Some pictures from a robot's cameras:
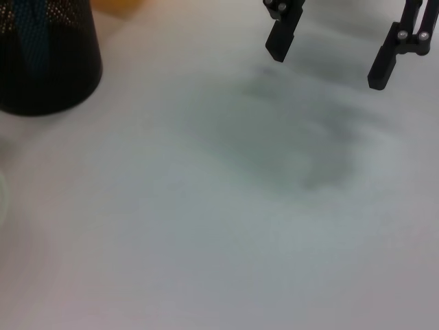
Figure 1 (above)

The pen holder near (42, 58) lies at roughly 23.5 cm from the camera.
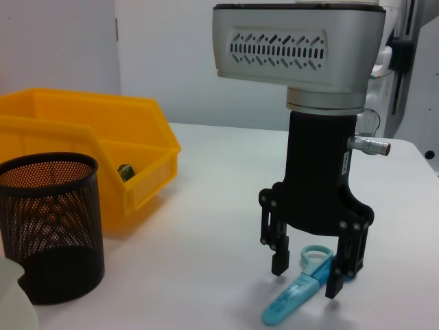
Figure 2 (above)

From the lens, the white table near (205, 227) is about 46.6 cm away.
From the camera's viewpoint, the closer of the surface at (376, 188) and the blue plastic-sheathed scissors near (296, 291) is the blue plastic-sheathed scissors near (296, 291).
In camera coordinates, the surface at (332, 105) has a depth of 26.7 cm.
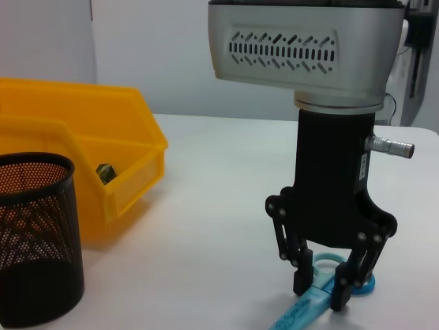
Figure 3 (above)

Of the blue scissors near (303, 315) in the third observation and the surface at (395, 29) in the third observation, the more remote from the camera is the blue scissors near (303, 315) in the third observation.
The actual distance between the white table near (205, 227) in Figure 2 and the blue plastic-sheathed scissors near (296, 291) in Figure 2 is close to 14.6 cm.
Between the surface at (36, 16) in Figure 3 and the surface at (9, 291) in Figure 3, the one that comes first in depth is the surface at (9, 291) in Figure 3.
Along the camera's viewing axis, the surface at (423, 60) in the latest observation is 202.7 cm out.
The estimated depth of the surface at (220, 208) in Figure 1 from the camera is 24.4 cm.
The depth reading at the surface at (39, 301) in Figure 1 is 20.9 cm.
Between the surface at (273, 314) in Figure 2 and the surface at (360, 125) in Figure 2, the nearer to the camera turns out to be the surface at (273, 314) in Figure 2.
